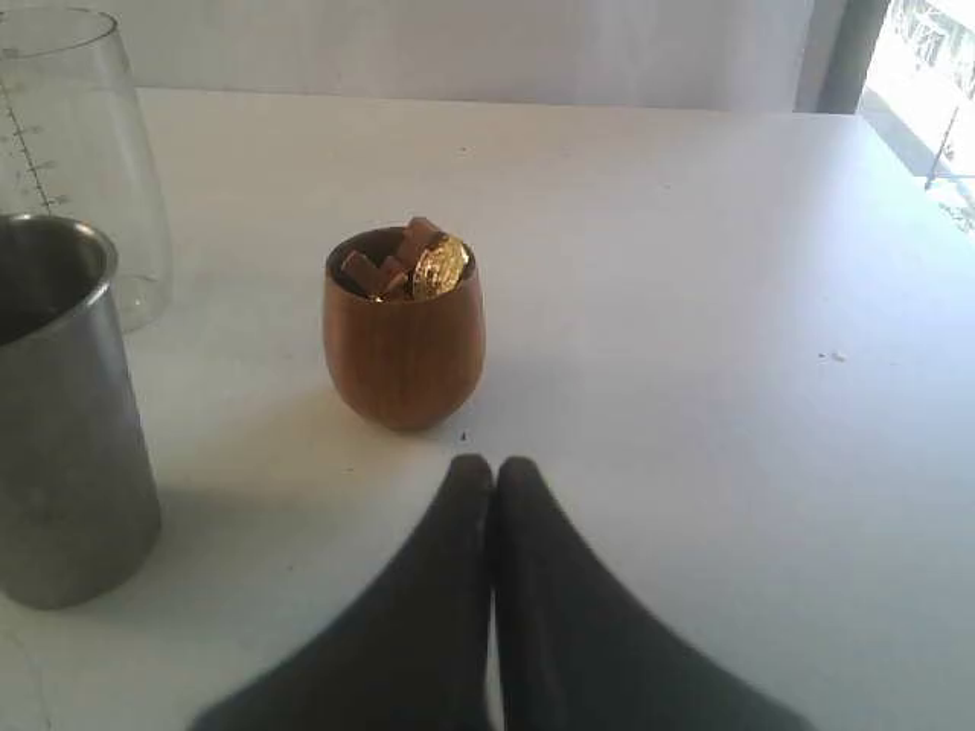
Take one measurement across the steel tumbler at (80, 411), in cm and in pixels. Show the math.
Real span ≈ 14.2 cm
Endpoints: (80, 223), (80, 603)
Span in the image = 603 - 223 = 380 px
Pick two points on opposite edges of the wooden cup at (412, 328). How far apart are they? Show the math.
Real span ≈ 7.0 cm
Endpoints: (323, 328), (483, 328)
Span in the image = 483 - 323 = 160 px
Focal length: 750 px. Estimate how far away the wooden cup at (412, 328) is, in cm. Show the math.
Depth = focal length · real span / span in the image = 750 · 7.0 / 160 = 32.8 cm
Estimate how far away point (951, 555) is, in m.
0.296
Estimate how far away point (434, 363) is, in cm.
31.7
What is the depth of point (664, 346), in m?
0.408
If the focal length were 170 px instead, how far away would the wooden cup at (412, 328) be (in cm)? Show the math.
Depth = focal length · real span / span in the image = 170 · 7.0 / 160 = 7.4 cm
